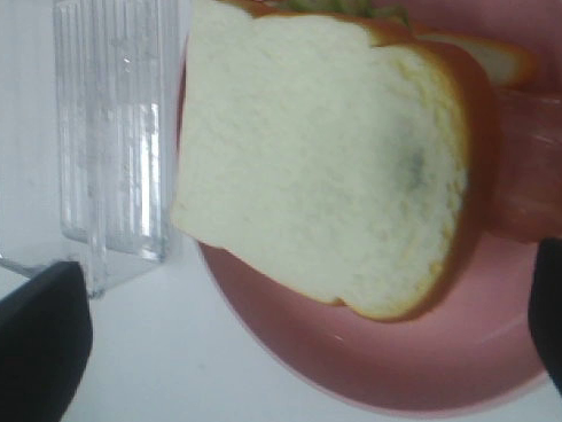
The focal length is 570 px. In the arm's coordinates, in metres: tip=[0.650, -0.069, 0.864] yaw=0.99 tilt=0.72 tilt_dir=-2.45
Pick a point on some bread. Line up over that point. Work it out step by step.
Bread: pixel (340, 140)
Going straight down, the gripper lands at: (439, 218)
Offset right in the picture ≈ -0.036 m
Offset up in the picture ≈ 0.020 m
Picture right, in the arm's axes = (cos(yaw), sin(yaw)) = (cos(0.99), sin(0.99)) = (0.549, 0.836)
Picture up, in the arm's axes = (-sin(yaw), cos(yaw)) = (-0.836, 0.549)
Move = offset right * picture right + offset up * picture up = -0.036 * (0.549, 0.836) + 0.020 * (-0.836, 0.549) = (-0.036, -0.019) m
Target = tip + move = (0.650, -0.069) + (-0.036, -0.019) = (0.614, -0.088) m
Distance to move = sqrt((-0.036)^2 + (-0.019)^2) = 0.041 m
Already lined up (within 0.02 m)? 0.041 >= 0.02, so no
